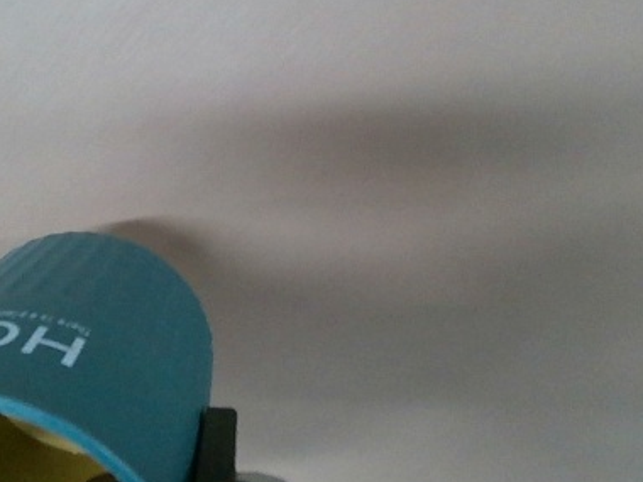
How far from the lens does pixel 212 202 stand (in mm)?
219

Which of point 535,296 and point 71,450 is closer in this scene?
point 71,450

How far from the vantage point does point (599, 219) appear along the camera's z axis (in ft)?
0.74

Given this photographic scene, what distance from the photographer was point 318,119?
0.695 feet

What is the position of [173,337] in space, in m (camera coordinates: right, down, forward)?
(-0.034, 0.022, 0.149)

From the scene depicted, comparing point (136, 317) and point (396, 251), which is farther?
point (396, 251)

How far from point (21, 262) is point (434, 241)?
13.4 centimetres

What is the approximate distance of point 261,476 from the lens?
16.4cm

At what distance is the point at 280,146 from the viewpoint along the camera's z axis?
0.21m

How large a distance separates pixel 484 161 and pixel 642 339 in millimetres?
86

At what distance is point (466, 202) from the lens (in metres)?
0.22

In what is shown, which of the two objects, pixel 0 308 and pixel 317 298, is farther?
pixel 317 298

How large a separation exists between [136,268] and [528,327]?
0.470 feet

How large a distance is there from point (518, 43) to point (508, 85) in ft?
0.04

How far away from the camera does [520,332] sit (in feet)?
0.79

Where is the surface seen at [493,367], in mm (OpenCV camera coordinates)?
(60, 45, 244)

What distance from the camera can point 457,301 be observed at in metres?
0.23

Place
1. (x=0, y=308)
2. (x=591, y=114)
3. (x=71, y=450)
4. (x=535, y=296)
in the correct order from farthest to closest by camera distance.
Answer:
(x=535, y=296) → (x=591, y=114) → (x=71, y=450) → (x=0, y=308)

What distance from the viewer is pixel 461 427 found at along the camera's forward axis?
0.25m

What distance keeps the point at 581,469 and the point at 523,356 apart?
52mm

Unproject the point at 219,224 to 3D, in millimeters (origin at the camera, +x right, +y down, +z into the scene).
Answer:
(-35, -6, 222)

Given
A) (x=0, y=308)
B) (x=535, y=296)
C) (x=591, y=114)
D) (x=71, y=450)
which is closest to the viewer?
(x=0, y=308)
